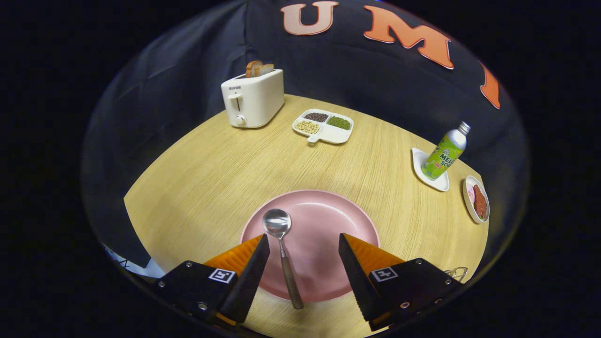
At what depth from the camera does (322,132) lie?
1.260 ft

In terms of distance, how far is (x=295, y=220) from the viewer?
0.230 metres

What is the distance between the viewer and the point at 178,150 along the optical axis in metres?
0.344

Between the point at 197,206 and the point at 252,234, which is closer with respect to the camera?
the point at 252,234

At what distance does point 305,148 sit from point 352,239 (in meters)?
0.273

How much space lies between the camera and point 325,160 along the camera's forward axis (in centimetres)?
33.2

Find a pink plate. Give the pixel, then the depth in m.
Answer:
[324, 211], 0.242 m

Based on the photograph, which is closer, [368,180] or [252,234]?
[252,234]

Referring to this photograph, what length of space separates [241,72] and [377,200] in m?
0.960

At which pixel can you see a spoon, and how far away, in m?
(281, 244), 0.199 m

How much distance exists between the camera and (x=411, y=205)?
0.849ft

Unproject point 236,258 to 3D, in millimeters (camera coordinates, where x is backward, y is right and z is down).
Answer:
(-92, -52, 73)

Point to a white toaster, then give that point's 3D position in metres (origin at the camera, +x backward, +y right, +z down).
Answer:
[252,97], at (-0.309, -0.124, -0.212)

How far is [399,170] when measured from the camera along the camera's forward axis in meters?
0.322

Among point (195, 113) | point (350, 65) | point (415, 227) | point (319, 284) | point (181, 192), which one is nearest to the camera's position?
point (319, 284)

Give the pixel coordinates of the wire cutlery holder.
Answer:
(457,272)

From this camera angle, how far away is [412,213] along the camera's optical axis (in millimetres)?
246

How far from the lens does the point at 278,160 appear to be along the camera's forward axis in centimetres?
32.8

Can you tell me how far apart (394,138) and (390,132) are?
0.127 feet

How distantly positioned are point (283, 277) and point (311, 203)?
0.141 meters

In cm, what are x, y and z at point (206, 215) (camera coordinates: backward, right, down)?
(-23.0, -17.8, 8.4)

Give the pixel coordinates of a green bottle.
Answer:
(445, 152)
